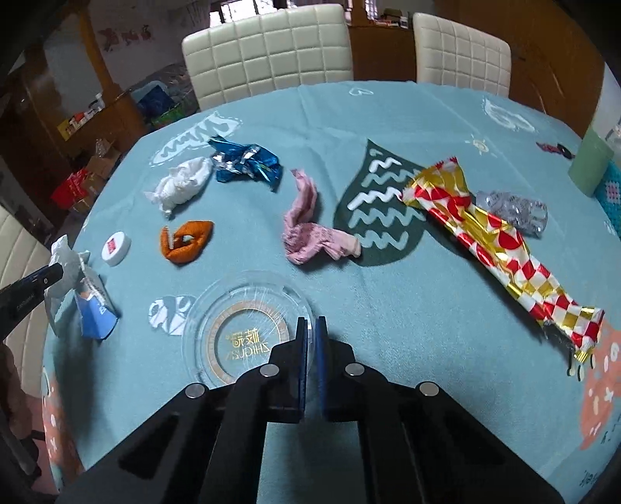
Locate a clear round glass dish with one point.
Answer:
(233, 306)

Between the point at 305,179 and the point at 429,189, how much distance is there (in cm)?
10.0

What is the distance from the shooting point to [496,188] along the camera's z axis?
0.606 ft

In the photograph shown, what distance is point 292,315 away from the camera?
5.72 inches

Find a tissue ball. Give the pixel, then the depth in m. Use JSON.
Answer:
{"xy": [181, 184], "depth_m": 0.201}

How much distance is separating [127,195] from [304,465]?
0.374 meters

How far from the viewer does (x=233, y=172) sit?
21.8 centimetres

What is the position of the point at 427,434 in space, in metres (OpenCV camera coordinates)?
(0.034, 0.050, 0.050)

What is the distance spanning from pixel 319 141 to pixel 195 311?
0.217 meters

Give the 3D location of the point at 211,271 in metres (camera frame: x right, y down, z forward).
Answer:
(-0.075, 0.006, 0.171)

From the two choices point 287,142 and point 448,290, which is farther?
point 287,142

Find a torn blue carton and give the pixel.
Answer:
[95,310]

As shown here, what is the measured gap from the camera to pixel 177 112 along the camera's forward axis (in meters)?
1.794

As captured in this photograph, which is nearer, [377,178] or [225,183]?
[377,178]

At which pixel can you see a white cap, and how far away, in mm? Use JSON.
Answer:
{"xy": [115, 248], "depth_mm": 189}

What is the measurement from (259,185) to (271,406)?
0.195 m

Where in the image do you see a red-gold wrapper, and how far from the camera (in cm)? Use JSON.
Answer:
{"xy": [497, 237], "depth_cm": 13.8}

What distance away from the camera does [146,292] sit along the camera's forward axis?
169 millimetres

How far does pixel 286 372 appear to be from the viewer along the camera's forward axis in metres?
0.080

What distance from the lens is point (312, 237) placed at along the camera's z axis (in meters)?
0.158

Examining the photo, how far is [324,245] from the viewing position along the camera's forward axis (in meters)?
0.149
